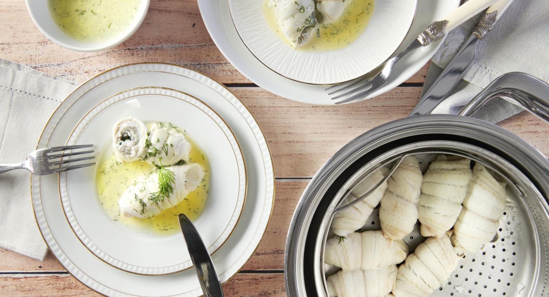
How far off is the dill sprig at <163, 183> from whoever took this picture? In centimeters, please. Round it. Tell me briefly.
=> 48cm.
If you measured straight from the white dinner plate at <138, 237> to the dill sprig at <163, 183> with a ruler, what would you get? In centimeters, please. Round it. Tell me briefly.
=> Just about 7cm.
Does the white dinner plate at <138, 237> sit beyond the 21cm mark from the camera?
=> Yes.
